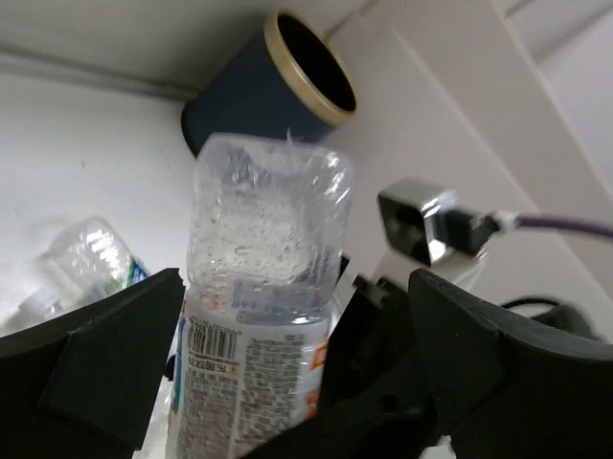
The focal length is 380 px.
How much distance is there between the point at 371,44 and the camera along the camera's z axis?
80.5 centimetres

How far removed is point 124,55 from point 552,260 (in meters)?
0.898

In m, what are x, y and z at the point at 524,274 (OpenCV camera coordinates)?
(0.457, 0.085, 0.789)

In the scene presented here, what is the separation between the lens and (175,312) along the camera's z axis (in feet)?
0.467

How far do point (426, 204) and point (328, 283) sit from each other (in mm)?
80

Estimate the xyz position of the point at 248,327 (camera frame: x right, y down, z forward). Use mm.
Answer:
(-23, 35, 141)

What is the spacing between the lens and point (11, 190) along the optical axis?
450mm

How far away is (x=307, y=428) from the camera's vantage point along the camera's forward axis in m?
0.146

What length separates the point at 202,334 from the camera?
14.3 cm

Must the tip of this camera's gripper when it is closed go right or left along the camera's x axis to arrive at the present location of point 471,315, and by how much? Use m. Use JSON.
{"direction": "right", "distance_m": 0.046}

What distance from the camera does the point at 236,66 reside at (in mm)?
641

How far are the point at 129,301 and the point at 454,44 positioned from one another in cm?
81.0

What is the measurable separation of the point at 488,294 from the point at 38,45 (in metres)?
0.941

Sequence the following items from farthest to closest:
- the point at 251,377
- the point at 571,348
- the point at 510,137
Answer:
the point at 510,137
the point at 251,377
the point at 571,348

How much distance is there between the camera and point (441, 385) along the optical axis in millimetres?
114

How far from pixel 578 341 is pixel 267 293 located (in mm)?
101

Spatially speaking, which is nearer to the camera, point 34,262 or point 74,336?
point 74,336

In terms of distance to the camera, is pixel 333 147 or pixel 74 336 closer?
pixel 74 336

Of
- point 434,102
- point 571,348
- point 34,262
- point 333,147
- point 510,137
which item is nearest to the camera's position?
point 571,348

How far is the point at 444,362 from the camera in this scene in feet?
0.362

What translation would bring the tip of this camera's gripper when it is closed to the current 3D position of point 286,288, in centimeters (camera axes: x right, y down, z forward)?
(-0.3, 0.5, -0.2)

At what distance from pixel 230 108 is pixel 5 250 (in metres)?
0.391

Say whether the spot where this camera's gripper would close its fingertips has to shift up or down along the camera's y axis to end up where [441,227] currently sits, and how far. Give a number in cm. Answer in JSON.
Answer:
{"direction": "up", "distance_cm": 2.0}

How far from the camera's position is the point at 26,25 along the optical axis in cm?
51.0

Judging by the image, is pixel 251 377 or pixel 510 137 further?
pixel 510 137

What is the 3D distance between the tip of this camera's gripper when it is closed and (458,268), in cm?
10.1

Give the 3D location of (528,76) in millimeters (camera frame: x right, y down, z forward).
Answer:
(405, -293, 687)
